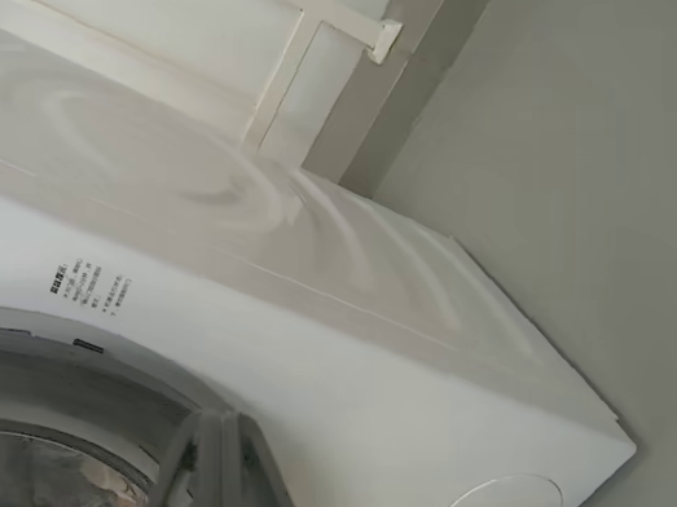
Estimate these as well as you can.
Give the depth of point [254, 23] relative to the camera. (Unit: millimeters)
1094 millimeters
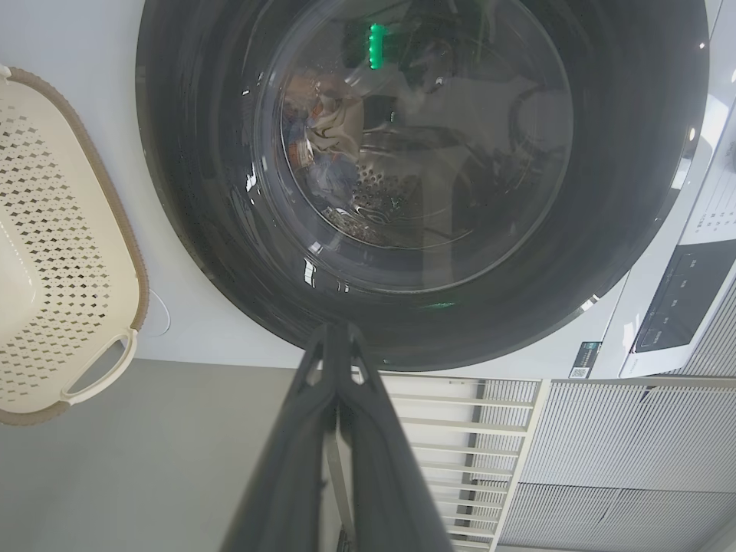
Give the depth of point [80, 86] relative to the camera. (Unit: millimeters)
339 millimeters
